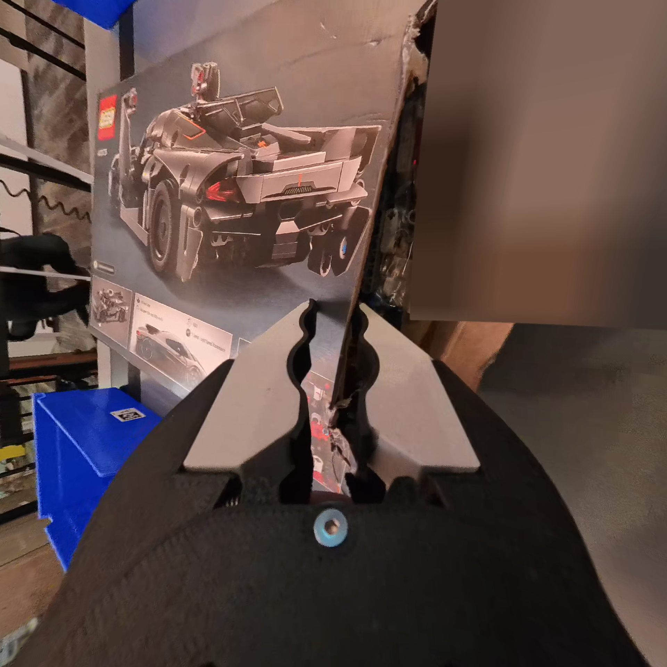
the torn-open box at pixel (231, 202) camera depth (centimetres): 18.1
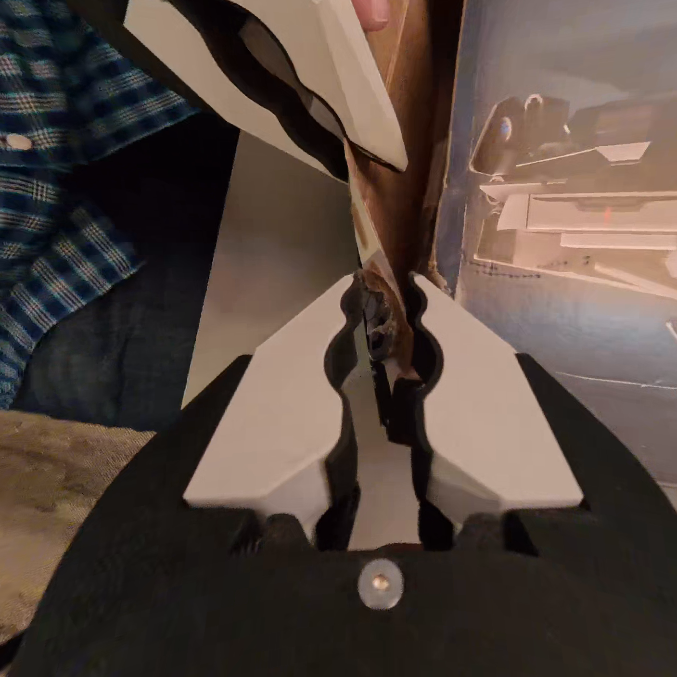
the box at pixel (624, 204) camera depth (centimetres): 12.9
